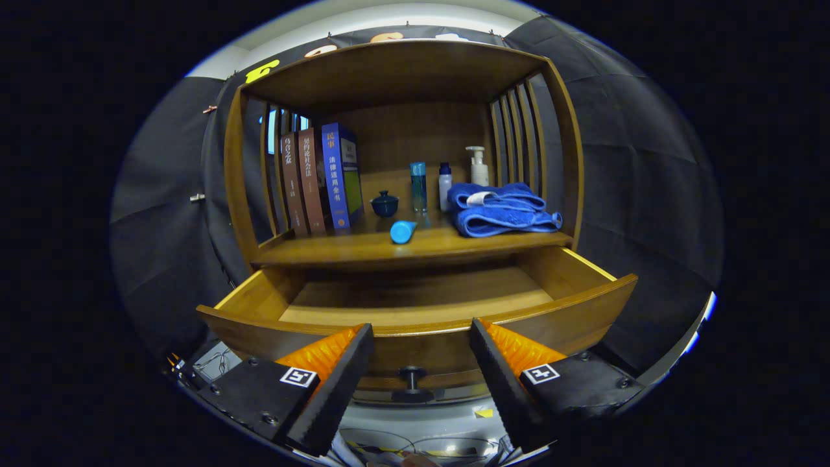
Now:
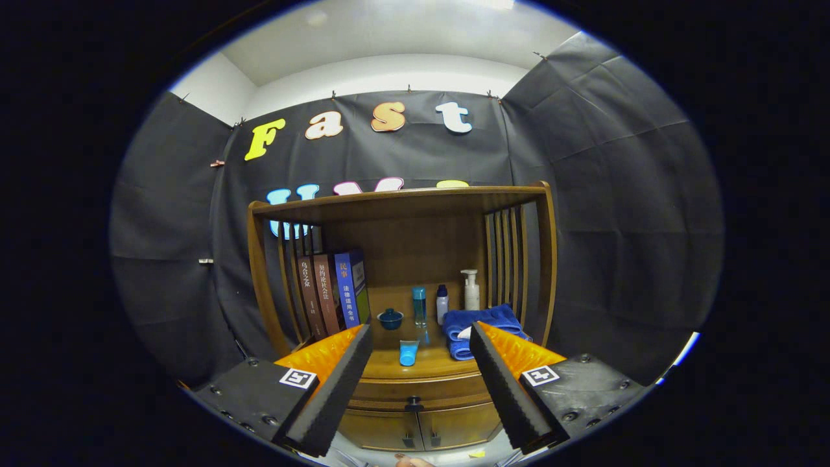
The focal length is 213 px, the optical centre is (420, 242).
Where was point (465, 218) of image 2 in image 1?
[468, 106]
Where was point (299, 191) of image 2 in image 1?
hidden
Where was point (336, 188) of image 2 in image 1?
hidden
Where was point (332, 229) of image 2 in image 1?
[324, 117]
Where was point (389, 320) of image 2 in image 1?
[383, 205]
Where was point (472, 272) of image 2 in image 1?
[479, 149]
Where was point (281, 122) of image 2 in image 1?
[275, 62]
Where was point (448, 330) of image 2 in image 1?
[454, 196]
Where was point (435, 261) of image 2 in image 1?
[437, 144]
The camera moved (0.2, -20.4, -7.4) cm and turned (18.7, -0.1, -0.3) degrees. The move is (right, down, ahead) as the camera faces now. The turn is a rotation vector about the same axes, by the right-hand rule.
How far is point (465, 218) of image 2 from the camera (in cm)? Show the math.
Same point in image 1: (468, 106)
Lens distortion: too large to triangulate
Estimated depth ≈ 72.8 cm
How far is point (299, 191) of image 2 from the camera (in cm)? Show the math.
Same point in image 1: hidden, so can't triangulate
Estimated depth ≈ 115.4 cm
